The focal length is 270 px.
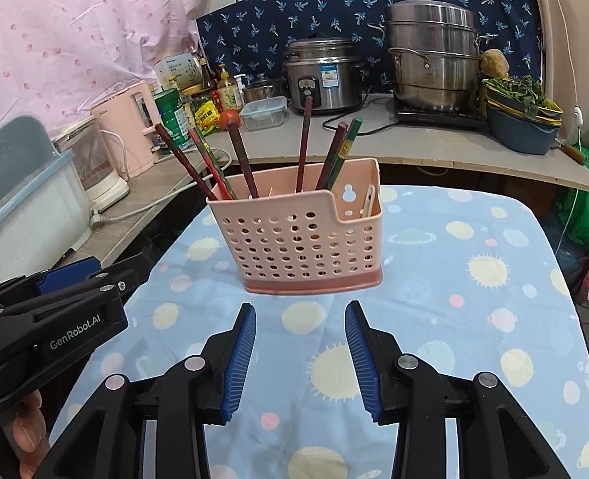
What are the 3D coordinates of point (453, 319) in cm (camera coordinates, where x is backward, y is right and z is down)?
(-27.1, 18.3, 9.2)

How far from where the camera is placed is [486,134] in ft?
1.975

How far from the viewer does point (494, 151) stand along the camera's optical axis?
0.522 m

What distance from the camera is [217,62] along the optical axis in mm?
1074

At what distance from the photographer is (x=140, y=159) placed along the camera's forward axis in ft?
2.169

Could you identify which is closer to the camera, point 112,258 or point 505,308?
point 505,308

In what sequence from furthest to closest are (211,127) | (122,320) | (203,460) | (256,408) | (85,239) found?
(211,127) → (85,239) → (256,408) → (122,320) → (203,460)

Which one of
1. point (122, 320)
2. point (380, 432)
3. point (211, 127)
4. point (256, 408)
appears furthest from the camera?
point (211, 127)

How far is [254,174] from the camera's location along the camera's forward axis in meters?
0.324

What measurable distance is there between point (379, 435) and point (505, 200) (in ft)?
1.563

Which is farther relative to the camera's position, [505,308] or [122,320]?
[505,308]

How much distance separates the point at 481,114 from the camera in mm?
611

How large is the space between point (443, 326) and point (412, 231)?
0.563 feet

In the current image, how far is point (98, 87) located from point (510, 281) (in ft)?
3.676

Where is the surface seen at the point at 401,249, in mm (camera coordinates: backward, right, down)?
(-375, 154, 14)

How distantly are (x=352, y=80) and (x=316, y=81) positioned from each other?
125 mm

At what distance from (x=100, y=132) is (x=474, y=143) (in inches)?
37.48

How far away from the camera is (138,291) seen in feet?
1.354

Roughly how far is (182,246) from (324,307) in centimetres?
30.3

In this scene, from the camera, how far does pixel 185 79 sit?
3.221 feet

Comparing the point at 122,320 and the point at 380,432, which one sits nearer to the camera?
the point at 122,320

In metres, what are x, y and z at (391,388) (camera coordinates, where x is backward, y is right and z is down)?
(-0.068, 0.028, 0.043)

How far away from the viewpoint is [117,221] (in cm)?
48.3
